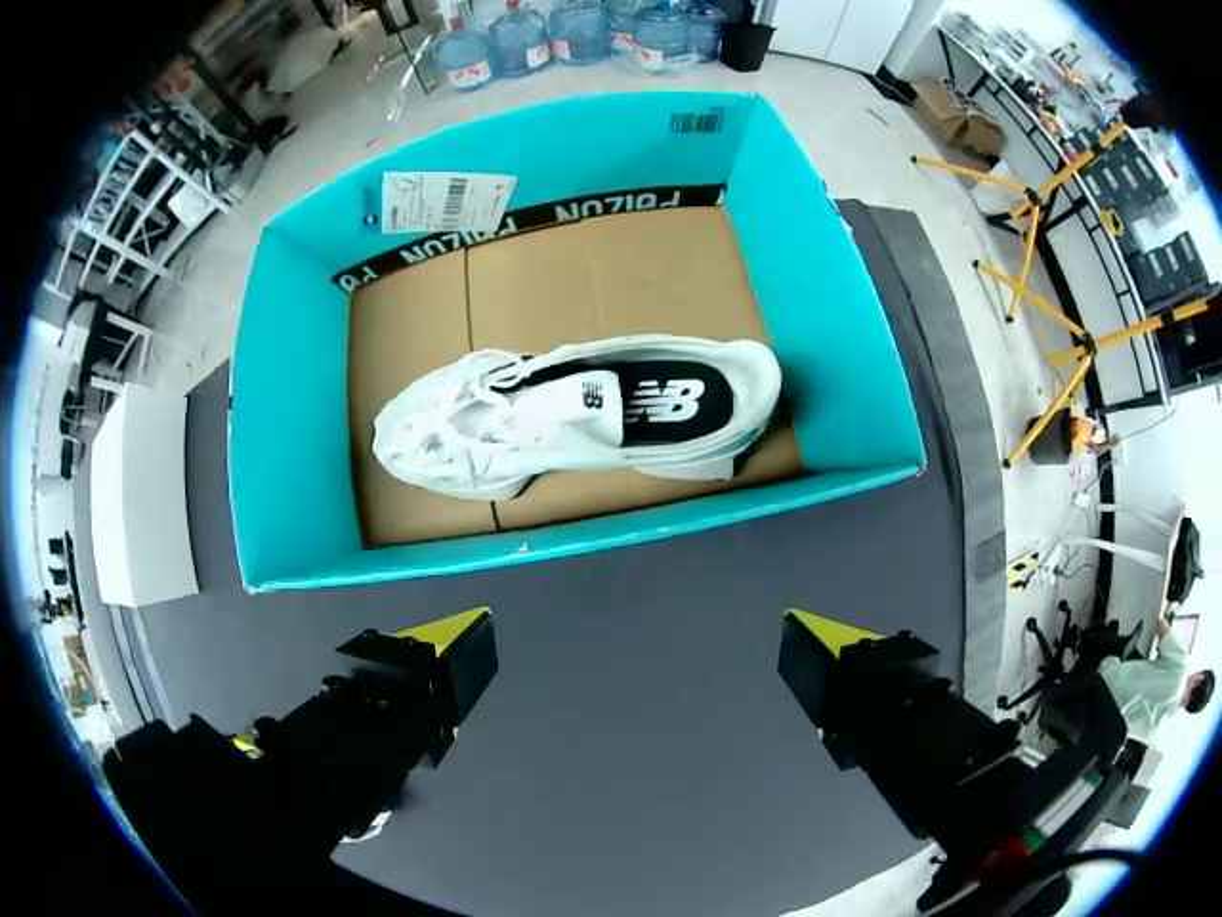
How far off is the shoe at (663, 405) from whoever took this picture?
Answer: About 269 mm from the camera.
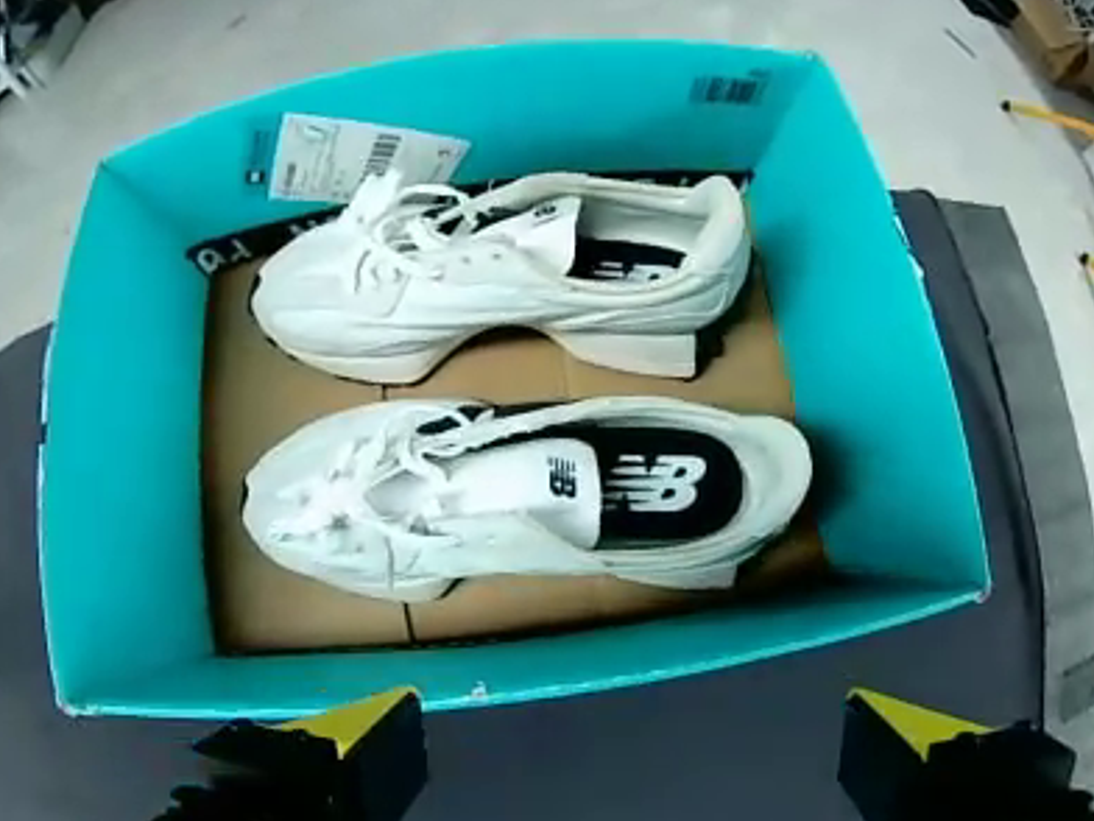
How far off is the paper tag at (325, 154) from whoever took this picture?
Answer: About 252 mm from the camera.
